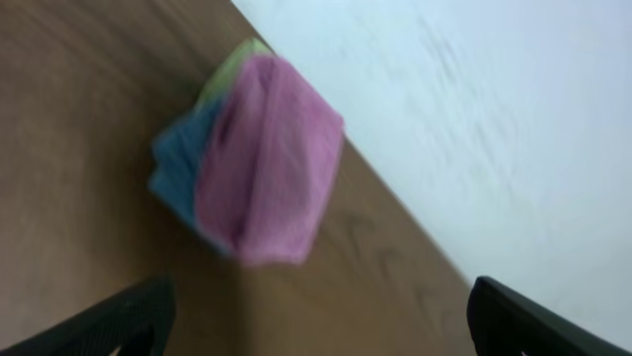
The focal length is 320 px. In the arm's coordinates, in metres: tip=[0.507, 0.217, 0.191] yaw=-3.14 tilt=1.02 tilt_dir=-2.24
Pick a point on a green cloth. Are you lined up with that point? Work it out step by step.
Green cloth: at (224, 72)
Going straight down, the gripper lands at: (120, 277)
Gap right in the picture ~ 0.057 m
Gap up in the picture ~ 0.191 m
Picture right, in the arm's axes = (cos(yaw), sin(yaw)) = (cos(-3.14), sin(-3.14)) = (-1.000, -0.002)
Picture up, in the arm's axes = (-sin(yaw), cos(yaw)) = (0.002, -1.000)
Move = gap right * picture right + gap up * picture up = 0.057 * (-1.000, -0.002) + 0.191 * (0.002, -1.000) = (-0.057, -0.191) m
Target = tip + move = (0.507, 0.217) + (-0.057, -0.191) = (0.450, 0.026) m
Length of the move = sqrt((-0.057)**2 + (-0.191)**2) = 0.199 m
Lined up (within 0.02 m)? 0.199 >= 0.02, so no
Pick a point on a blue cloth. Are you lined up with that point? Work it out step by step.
Blue cloth: at (179, 147)
Going straight down, the gripper lands at: (120, 277)
Gap right in the picture ~ 0.010 m
Gap up in the picture ~ 0.089 m
Picture right, in the arm's axes = (cos(yaw), sin(yaw)) = (cos(-3.14), sin(-3.14)) = (-1.000, -0.002)
Picture up, in the arm's axes = (-sin(yaw), cos(yaw)) = (0.002, -1.000)
Move = gap right * picture right + gap up * picture up = 0.010 * (-1.000, -0.002) + 0.089 * (0.002, -1.000) = (-0.010, -0.089) m
Target = tip + move = (0.507, 0.217) + (-0.010, -0.089) = (0.497, 0.128) m
Length of the move = sqrt((-0.010)**2 + (-0.089)**2) = 0.090 m
Lined up (within 0.02 m)? 0.090 >= 0.02, so no
